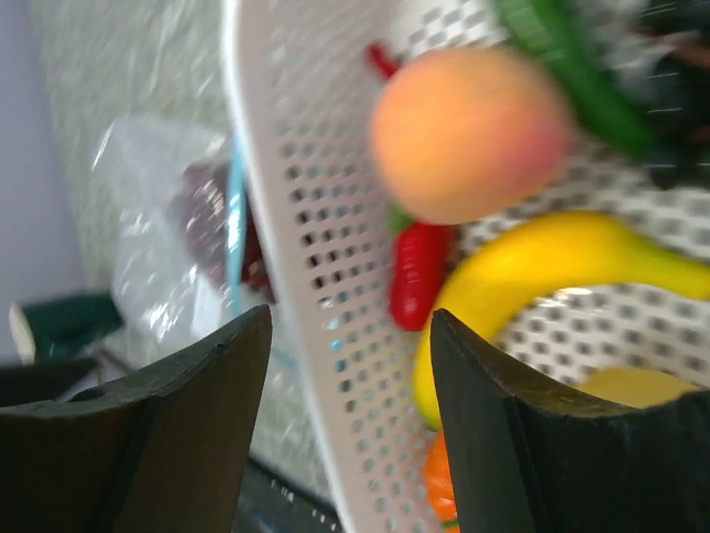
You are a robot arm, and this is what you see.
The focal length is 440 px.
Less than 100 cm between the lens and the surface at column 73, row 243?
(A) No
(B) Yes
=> (B)
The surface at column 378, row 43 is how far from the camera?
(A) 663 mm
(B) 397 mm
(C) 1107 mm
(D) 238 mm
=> (D)
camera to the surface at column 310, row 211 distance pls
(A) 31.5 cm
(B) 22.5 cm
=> (B)
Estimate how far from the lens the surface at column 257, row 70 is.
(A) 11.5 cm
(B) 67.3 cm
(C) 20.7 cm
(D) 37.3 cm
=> (C)
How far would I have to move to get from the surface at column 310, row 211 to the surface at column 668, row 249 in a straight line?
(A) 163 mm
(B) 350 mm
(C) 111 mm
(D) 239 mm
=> (A)
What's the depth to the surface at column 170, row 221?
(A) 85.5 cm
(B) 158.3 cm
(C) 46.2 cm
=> (C)
